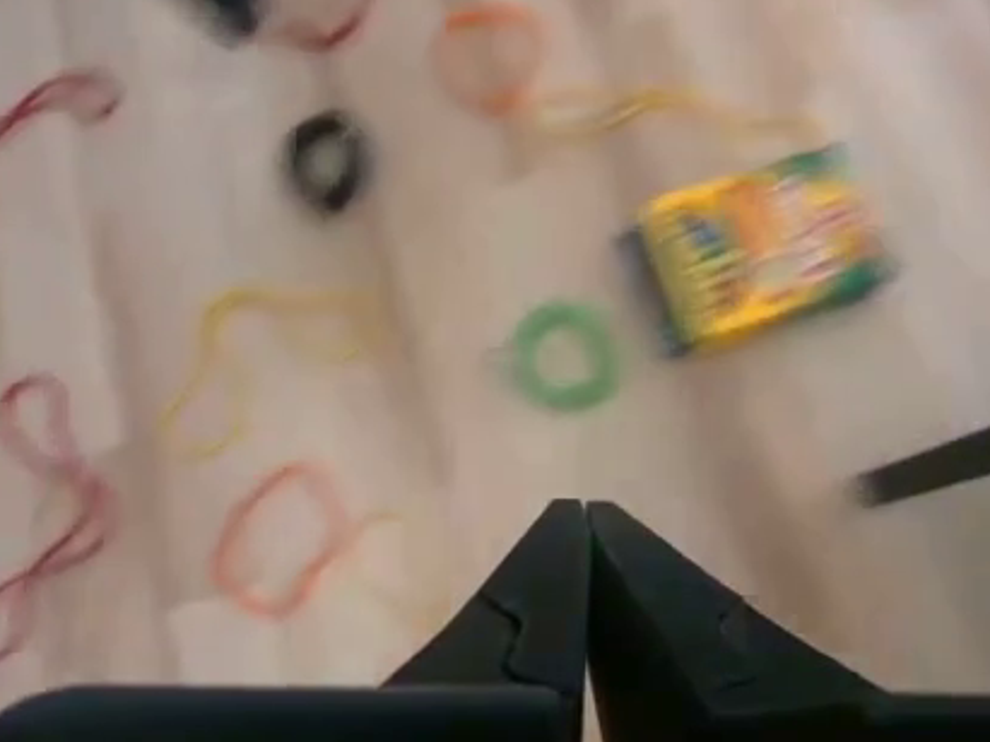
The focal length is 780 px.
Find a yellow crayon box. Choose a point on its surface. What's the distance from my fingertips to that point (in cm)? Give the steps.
Where the fingertips would meet: at (596, 530), depth ≈ 10.9 cm
Yellow crayon box: at (750, 246), depth ≈ 35.6 cm
Forward = object depth − fingertip depth = 35.6 − 10.9 = 24.7 cm
Right of the fingertips ≈ 9.5 cm
Down from the fingertips ≈ -8.7 cm
Straight-line distance = √(forward² + right² + down²) = √(24.7² + 9.5² + (-8.7)²) = 27.9 cm
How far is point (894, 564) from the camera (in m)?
0.34
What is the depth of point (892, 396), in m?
0.37
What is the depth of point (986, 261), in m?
0.39
